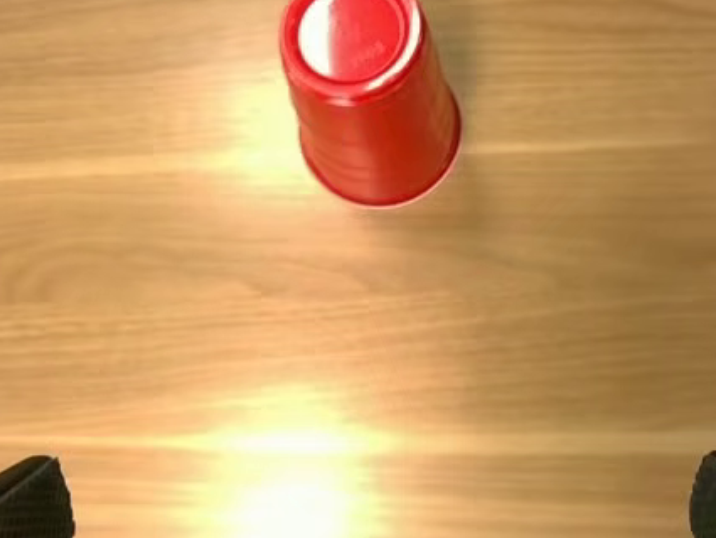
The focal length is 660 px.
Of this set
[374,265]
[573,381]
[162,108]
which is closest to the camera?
[573,381]

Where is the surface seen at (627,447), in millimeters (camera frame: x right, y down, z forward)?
(141, 94, 340)

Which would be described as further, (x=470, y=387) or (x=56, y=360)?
(x=56, y=360)

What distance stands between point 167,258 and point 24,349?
0.102 metres

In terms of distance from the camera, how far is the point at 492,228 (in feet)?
1.210

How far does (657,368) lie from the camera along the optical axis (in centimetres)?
34.4

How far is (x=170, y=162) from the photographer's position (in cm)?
40.2

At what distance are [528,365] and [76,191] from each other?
0.288 metres

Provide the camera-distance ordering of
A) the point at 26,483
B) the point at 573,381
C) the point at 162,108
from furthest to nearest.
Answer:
1. the point at 162,108
2. the point at 573,381
3. the point at 26,483

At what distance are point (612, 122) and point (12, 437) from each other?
39.1 cm

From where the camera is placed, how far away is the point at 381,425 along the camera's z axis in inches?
14.15

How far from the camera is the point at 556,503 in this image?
1.116ft

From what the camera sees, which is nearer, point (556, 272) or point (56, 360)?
point (556, 272)

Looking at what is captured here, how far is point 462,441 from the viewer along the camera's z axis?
35.2 cm

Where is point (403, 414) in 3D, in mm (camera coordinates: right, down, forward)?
(25, 79, 359)

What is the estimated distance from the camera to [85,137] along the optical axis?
41.3cm

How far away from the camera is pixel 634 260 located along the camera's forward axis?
1.164 feet

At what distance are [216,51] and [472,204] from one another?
0.185 m

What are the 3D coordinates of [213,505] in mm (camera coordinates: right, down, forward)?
(-80, 130, 365)

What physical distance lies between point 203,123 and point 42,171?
0.106 metres

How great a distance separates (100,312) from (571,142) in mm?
291

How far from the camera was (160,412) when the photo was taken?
378mm

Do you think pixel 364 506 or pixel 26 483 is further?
pixel 364 506
